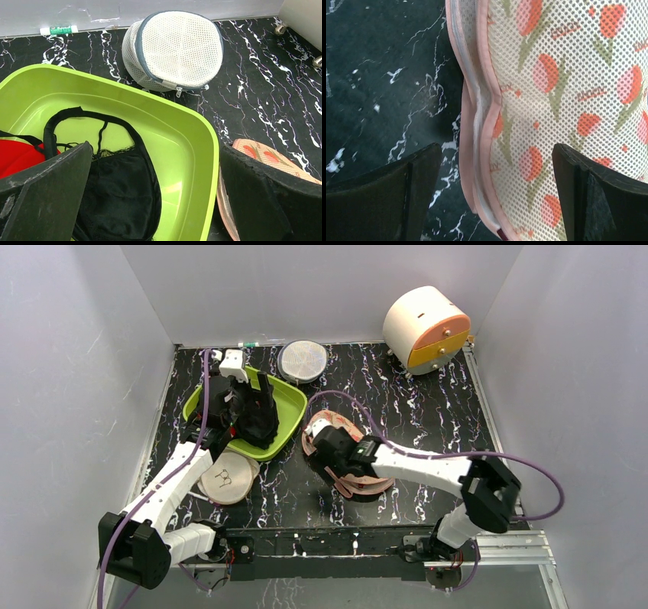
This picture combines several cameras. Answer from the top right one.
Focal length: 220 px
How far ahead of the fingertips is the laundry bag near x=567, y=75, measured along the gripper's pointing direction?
5.3 cm or so.
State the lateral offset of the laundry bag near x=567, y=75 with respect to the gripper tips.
It's 5.5 cm right.
